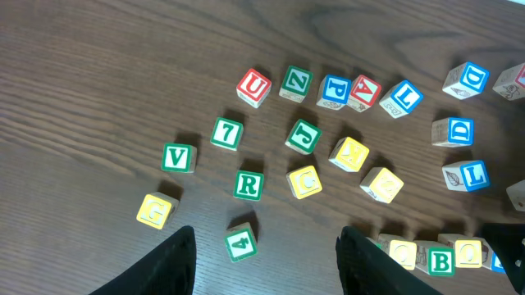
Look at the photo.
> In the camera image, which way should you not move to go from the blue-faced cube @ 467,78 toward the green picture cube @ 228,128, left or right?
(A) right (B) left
A
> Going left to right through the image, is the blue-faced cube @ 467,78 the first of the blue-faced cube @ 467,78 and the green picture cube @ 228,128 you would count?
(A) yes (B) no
B
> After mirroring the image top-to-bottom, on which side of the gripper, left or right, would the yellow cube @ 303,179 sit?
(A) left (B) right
B
